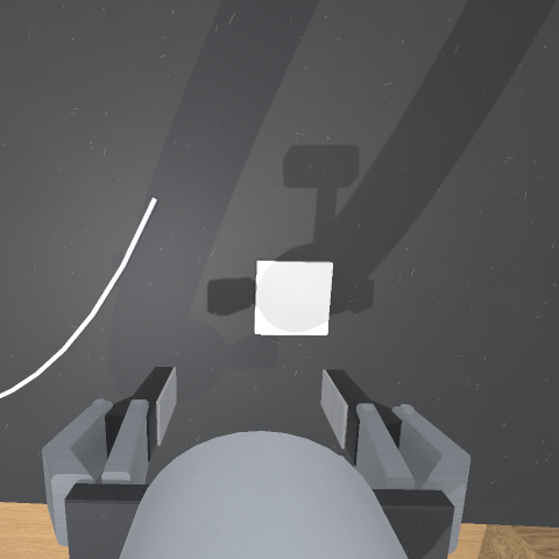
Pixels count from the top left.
Input: Distance the end effector must still advance to come level with the tile seen at 292,297, in mm? No need to be exact. Format: JSON
Output: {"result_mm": 107}
Input: How far forward must the end effector still travel before its fingertips come level with pixel 70,230, in mm? No need to be exact. Format: JSON
Output: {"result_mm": 107}
Input: What side-to-side motion aligns the claw with the tile seen at 292,297, in mm? No need to be exact. Format: JSON Count right as positive.
Output: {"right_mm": 41}
Input: the 3d offset from hand to pixel 504,516 in hand frame
I need it in mm. No need to be exact. Format: JSON Positive means right and up and forward.
Output: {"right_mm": 278, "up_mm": -219, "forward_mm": 132}
Input: Seen from my wrist camera, is the tile seen at 292,297 above or below my line, and how far, in mm? No need to be exact. Format: JSON Count up as positive.
Output: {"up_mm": 24}
Input: In the photo, does pixel 216,333 appear to the left of the hand? Format: JSON
Output: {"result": true}
Input: How much lateral travel brings the tool tip in line with pixel 70,230, in mm? No need to be exact. Format: JSON Use signs: + is right.
Output: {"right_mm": -147}
